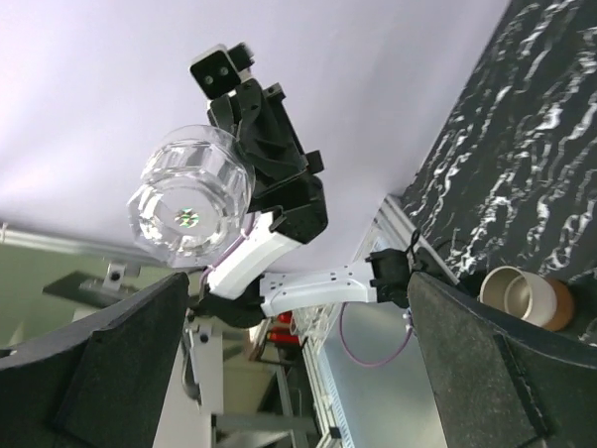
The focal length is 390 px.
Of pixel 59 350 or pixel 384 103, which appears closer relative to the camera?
pixel 59 350

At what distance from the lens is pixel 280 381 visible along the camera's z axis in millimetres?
2910

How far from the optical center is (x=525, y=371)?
7.2cm

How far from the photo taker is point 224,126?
1.159 ft

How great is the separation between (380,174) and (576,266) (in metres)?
0.494

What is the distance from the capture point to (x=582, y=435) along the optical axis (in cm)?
6.1

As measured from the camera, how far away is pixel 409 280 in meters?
0.639

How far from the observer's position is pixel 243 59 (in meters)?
0.392

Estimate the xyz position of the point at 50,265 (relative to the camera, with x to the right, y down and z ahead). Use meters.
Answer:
(-1.748, 0.290, 2.723)

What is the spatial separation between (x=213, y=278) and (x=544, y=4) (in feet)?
2.274

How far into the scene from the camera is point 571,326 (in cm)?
47.9

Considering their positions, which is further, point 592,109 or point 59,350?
point 592,109

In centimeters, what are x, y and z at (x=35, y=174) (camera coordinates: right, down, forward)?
(-52.4, -9.8, 76.9)

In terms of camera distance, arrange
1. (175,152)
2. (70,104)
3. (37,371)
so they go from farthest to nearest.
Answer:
(70,104) > (175,152) > (37,371)

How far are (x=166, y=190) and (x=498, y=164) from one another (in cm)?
59.3

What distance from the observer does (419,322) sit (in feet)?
0.445

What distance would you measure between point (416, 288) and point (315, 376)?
1056 mm

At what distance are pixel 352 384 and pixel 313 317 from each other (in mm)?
299

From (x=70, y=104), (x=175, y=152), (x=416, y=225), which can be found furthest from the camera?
(x=416, y=225)

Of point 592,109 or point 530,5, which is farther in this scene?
point 530,5

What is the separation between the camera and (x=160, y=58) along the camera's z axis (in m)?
0.704

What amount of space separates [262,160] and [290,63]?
0.518 meters

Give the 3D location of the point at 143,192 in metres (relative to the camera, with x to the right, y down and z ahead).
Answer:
(-0.090, -0.018, 0.226)
